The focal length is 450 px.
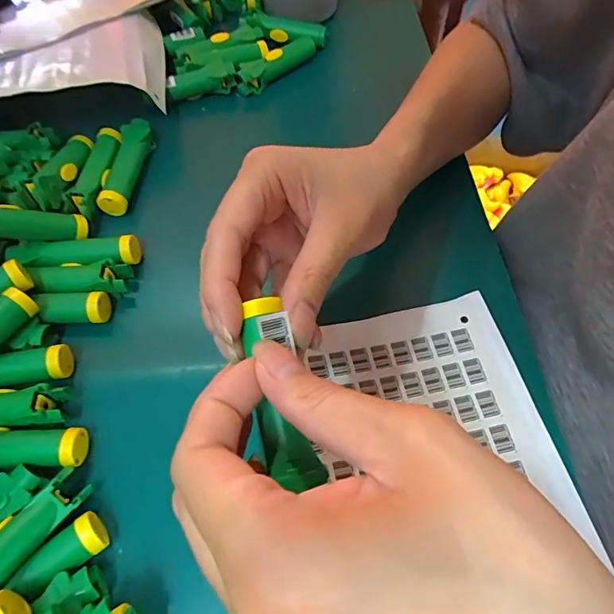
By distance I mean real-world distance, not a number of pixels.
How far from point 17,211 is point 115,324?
9.2 cm

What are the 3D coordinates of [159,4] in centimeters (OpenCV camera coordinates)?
(-13.0, -26.7, 39.3)

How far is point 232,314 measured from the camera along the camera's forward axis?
169mm

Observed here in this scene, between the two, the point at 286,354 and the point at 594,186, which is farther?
the point at 594,186

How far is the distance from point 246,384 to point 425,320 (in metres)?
0.160

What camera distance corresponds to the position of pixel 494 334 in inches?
10.81

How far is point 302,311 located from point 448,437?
0.082m

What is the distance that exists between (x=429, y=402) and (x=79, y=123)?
0.318 m

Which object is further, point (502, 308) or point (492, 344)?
point (502, 308)

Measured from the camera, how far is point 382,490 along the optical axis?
112 mm

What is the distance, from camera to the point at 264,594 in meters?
0.090

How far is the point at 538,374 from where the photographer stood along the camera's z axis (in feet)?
0.952

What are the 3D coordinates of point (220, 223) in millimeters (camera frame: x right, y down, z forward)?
(-35, -34, 179)

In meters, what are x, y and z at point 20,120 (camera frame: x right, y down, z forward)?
(-0.212, -0.138, 0.329)

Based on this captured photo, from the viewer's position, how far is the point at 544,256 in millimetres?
274

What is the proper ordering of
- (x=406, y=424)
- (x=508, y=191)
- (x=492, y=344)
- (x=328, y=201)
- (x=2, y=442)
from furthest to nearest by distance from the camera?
(x=508, y=191), (x=492, y=344), (x=2, y=442), (x=328, y=201), (x=406, y=424)

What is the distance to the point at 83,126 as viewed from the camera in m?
0.339

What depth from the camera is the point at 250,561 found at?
9.3 cm

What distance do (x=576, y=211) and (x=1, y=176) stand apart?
369 mm

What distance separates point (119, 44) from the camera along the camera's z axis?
35.2 cm

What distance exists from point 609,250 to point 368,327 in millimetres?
129

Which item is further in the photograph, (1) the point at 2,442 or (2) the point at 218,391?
(1) the point at 2,442

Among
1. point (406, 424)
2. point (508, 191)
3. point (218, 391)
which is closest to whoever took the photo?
point (406, 424)
